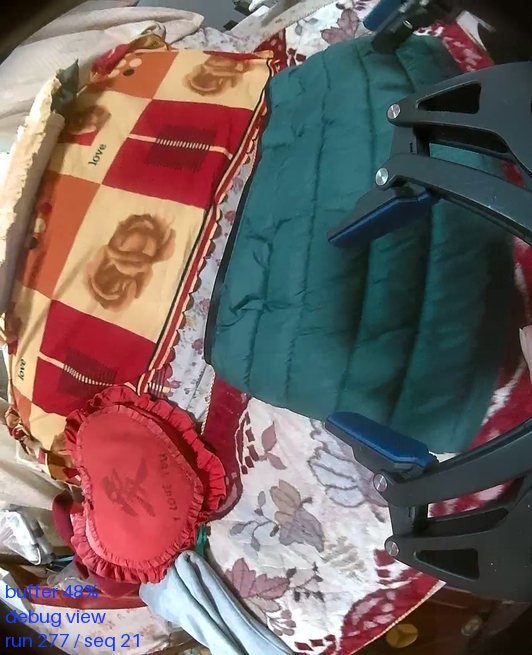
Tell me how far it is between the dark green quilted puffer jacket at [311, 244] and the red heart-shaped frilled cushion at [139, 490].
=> 50 centimeters
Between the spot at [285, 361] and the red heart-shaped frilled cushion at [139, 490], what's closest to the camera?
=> the spot at [285, 361]
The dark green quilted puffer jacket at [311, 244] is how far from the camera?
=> 17 centimeters
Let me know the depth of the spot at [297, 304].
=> 18 centimeters
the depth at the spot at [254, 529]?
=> 35 centimeters
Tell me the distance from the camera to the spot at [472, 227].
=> 10 centimeters
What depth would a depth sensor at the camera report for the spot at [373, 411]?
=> 15 centimeters
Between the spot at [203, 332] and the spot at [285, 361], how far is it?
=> 32 centimeters
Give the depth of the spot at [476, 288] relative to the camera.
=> 11 centimeters
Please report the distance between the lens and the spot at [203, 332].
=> 48 centimeters
